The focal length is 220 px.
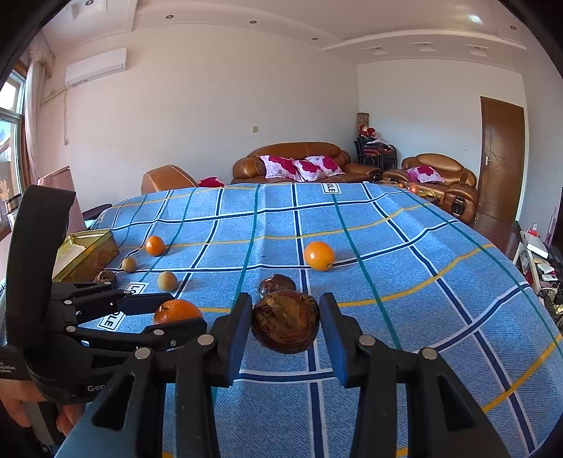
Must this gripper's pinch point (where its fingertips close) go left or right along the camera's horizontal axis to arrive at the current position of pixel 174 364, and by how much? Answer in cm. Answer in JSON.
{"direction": "left", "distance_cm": 4.2}

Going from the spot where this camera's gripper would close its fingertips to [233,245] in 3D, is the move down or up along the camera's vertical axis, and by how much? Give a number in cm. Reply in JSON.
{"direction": "up", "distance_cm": 3.1}

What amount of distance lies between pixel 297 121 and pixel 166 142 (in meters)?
2.00

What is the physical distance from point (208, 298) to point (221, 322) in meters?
0.16

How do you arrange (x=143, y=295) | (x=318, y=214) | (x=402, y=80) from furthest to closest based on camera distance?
(x=402, y=80)
(x=318, y=214)
(x=143, y=295)

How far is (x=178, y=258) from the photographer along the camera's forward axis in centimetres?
31.2

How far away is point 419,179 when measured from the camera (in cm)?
256.5

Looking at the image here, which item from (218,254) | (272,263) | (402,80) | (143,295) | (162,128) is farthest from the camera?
(402,80)

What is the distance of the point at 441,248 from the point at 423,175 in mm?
3105

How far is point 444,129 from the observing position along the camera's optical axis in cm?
255.8

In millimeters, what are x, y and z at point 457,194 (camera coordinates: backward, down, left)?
(-2170, -652, -2345)

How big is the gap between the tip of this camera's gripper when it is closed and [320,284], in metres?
0.12

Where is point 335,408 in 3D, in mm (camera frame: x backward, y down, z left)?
(-115, 116, -36)

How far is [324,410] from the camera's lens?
0.12 metres

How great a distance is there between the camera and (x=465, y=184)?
2337mm

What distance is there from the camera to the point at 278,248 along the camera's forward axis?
12.70 inches

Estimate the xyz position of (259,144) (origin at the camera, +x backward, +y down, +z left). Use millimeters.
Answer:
(-2820, -1376, 347)

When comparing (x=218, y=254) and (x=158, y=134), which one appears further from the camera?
(x=158, y=134)

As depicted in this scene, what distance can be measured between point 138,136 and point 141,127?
116mm

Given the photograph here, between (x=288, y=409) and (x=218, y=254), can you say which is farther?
(x=218, y=254)

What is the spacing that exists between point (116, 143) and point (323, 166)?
104.90 inches

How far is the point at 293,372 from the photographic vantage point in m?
0.15

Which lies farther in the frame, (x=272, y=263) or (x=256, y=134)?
(x=256, y=134)

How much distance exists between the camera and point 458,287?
170 millimetres

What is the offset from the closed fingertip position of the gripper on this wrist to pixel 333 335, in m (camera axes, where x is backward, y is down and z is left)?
(0.044, 0.003, -0.020)

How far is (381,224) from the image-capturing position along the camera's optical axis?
32.9 centimetres

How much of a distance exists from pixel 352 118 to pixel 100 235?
452.2cm
